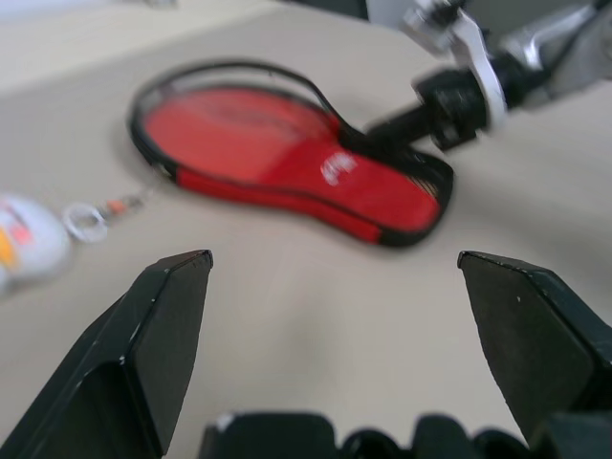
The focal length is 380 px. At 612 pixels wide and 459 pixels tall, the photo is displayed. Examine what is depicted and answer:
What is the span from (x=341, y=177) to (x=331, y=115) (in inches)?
3.80

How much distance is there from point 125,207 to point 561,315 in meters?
0.251

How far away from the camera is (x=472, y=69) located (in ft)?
0.888

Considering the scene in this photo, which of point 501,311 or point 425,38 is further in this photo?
point 425,38

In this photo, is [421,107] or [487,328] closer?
[487,328]

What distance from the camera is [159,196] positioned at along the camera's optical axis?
0.265 m

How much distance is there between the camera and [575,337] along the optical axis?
2.42 inches

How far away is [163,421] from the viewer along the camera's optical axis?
68 millimetres

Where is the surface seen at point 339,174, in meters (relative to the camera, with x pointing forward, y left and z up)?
(0.307, -0.028, 0.047)

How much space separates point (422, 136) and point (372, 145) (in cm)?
4.2

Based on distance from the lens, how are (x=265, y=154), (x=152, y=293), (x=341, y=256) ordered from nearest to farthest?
(x=152, y=293) → (x=341, y=256) → (x=265, y=154)

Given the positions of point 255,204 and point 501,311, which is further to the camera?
point 255,204

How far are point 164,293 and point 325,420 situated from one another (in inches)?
1.46

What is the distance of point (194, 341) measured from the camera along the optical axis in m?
0.087

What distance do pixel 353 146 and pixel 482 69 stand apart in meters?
0.116

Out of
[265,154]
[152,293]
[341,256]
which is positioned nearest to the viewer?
[152,293]

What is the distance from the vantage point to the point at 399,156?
0.324 m

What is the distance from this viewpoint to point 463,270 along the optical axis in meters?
0.105

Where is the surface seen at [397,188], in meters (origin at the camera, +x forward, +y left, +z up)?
(0.298, -0.073, 0.035)

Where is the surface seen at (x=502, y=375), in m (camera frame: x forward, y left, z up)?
(0.082, -0.043, -0.031)

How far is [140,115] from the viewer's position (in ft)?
1.089

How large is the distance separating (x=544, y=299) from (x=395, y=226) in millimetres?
190

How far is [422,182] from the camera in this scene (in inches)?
12.17
